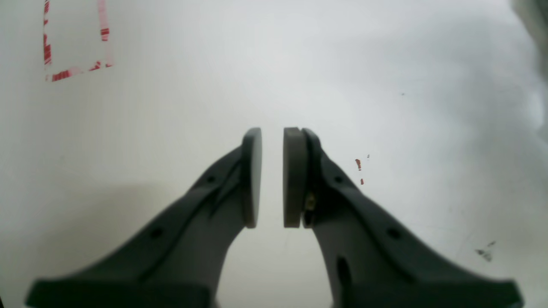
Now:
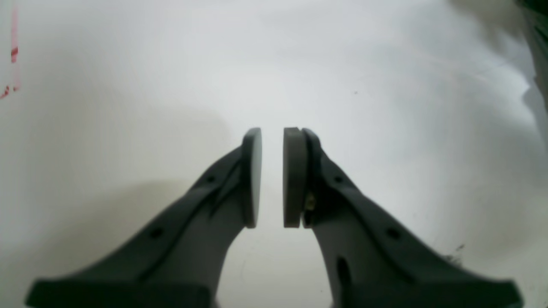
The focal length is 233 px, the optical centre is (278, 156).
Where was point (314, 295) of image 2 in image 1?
hidden
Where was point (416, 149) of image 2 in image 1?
[456, 148]
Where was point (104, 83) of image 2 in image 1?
[178, 65]
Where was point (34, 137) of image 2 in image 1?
[115, 106]
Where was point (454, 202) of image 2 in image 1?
[489, 201]
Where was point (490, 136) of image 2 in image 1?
[530, 142]
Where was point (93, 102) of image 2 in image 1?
[167, 81]
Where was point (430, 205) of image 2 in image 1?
[465, 201]
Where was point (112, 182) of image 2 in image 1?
[176, 150]
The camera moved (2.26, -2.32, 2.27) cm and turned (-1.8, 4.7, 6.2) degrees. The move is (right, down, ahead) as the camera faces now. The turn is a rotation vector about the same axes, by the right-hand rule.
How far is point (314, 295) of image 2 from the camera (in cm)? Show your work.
Match in image 1: hidden, so can't triangulate
Depth: about 18.1 cm
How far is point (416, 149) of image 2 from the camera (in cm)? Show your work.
Match in image 1: (456, 148)
Lens distortion: small
Corrected for the turn = (456, 148) rotated by (1.8, -4.7, -6.2) degrees = (426, 124)
Shift in y = 124 - 149 = -25 px
Pixels from centre = 124 - 156 = -32 px
Depth = (focal length * move down - pixels from centre * move ahead) / shift = (233 * (-2.32) - (-32) * 2.27) / (-25) = (-540.56 - (-72.64)) / (-25) = -467.92 / (-25) = 18.7 cm
